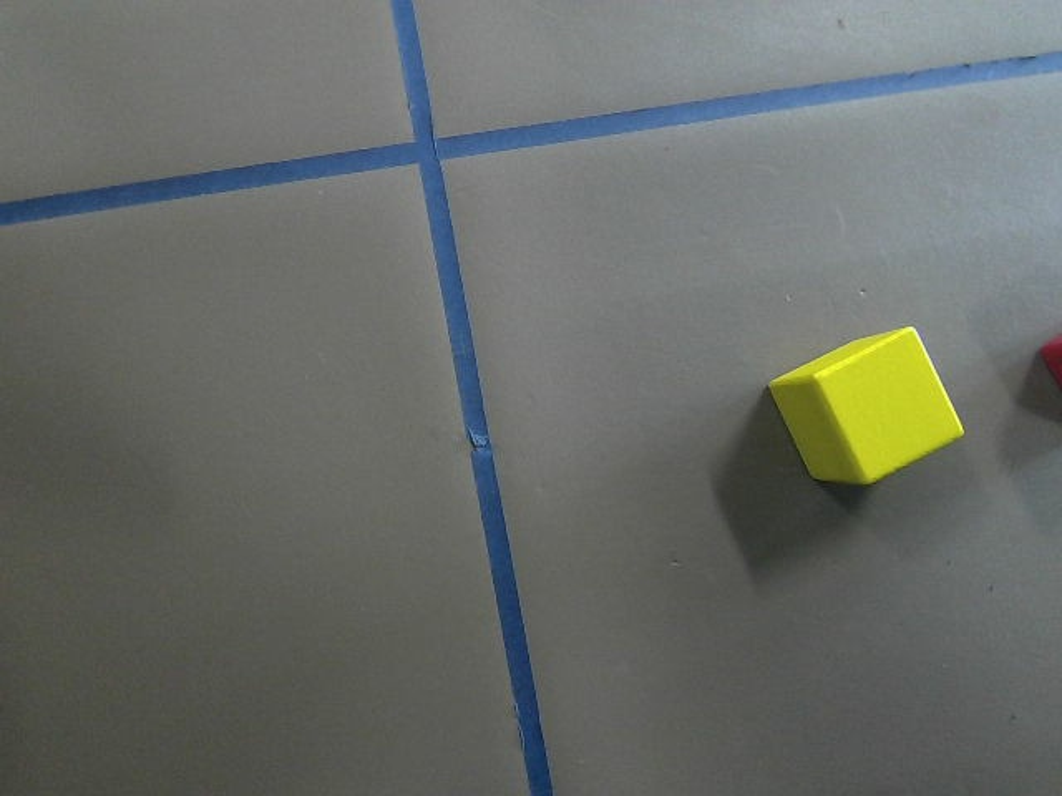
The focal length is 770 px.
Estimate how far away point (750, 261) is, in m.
0.360
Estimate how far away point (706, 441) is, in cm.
35.3
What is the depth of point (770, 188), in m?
0.362
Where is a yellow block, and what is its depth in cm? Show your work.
Position in the image: (868, 407)
Edges: (797, 443), (936, 376)
Span in the image = √((936 - 797)² + (443 - 376)²) = 154 px
Physical span ≈ 6.2 cm
Depth = focal length · physical span / span in the image = 770 · 6.2 / 154 = 31.0 cm
